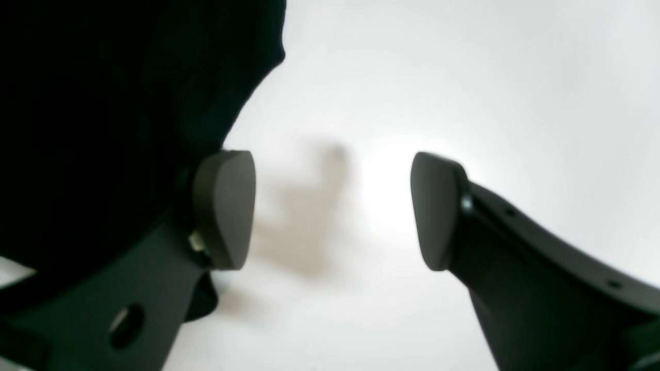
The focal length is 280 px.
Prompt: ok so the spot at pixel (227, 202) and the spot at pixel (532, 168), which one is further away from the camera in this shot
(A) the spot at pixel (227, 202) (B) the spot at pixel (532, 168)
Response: B

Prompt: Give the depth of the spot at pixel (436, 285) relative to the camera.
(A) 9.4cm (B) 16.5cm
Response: B

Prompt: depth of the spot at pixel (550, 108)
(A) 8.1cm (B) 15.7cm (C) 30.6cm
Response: B

